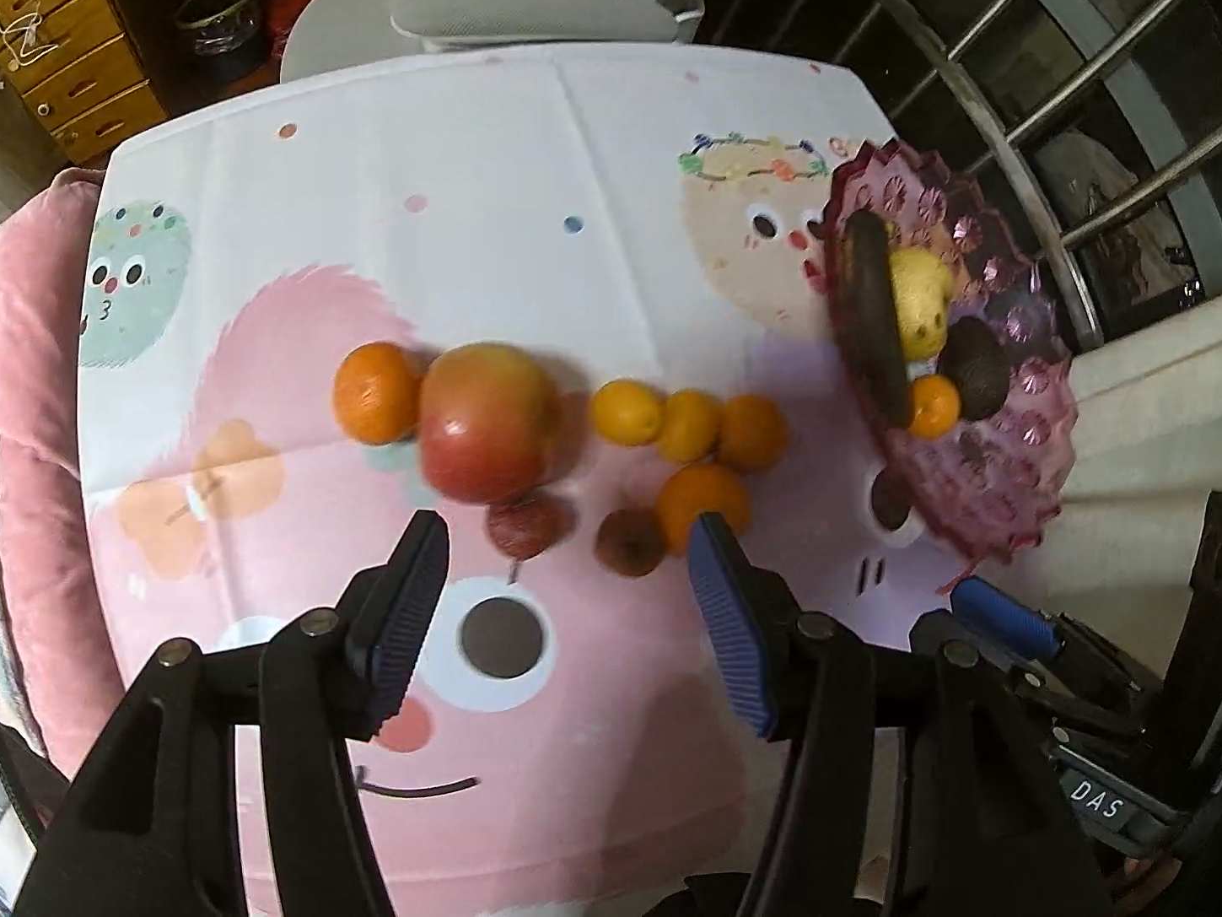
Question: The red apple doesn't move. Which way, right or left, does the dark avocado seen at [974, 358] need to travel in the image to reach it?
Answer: Left.

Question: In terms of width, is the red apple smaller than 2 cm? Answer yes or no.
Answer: No.

